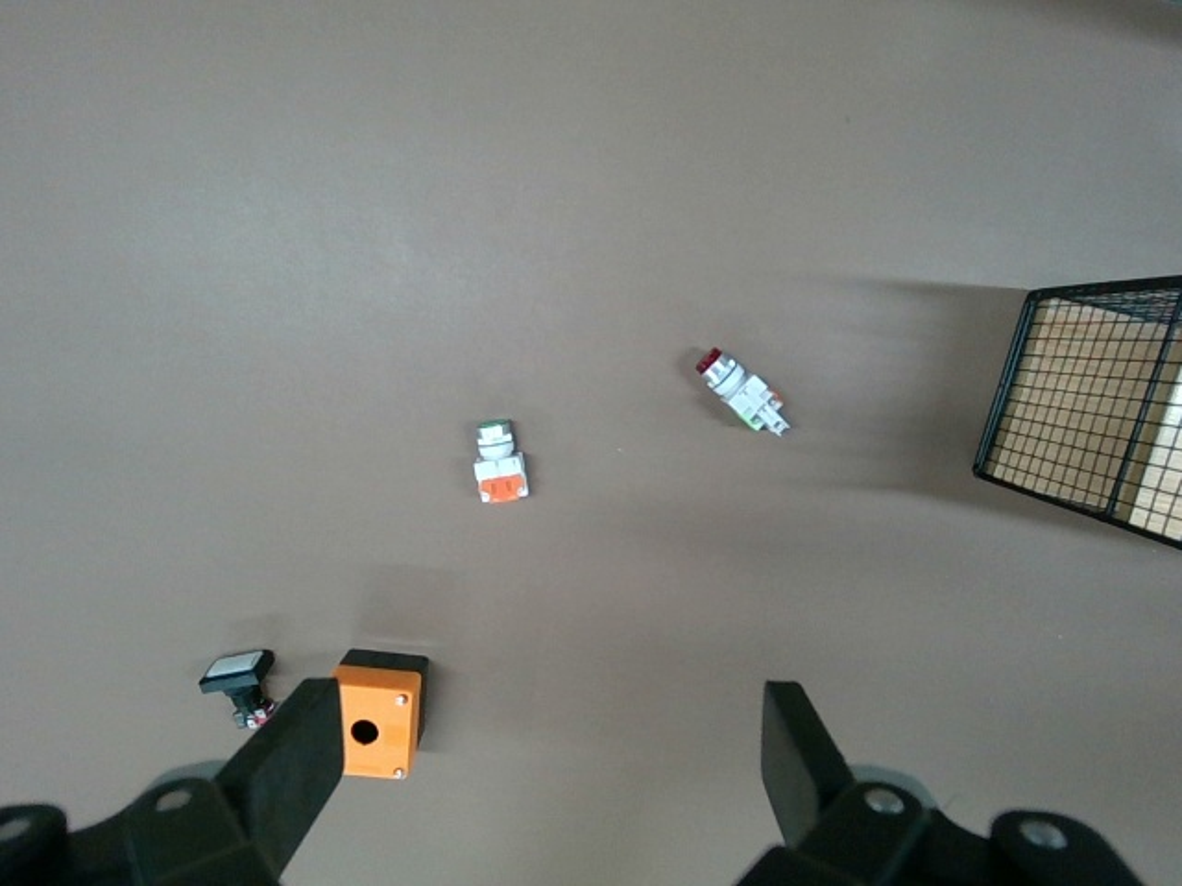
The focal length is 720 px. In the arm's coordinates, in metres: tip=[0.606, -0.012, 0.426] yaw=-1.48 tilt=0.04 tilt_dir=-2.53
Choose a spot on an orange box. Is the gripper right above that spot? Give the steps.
Orange box: at (383, 683)
Spot straight below the gripper: (573, 461)
Offset right in the picture ≈ -0.154 m
Offset up in the picture ≈ -0.169 m
Picture right, in the arm's axes = (cos(yaw), sin(yaw)) = (cos(-1.48), sin(-1.48)) = (0.091, -0.996)
Picture up, in the arm's axes = (-sin(yaw), cos(yaw)) = (0.996, 0.091)
Move = offset right × picture right + offset up × picture up = -0.154 × (0.091, -0.996) + (-0.169) × (0.996, 0.091) = (-0.182, 0.138) m
New position = tip + move = (0.606, -0.012) + (-0.182, 0.138) = (0.424, 0.126) m
Length of the move = √((-0.182)² + 0.138²) = 0.228 m
Lined up (within 0.02 m)? 0.228 ≥ 0.02, so no
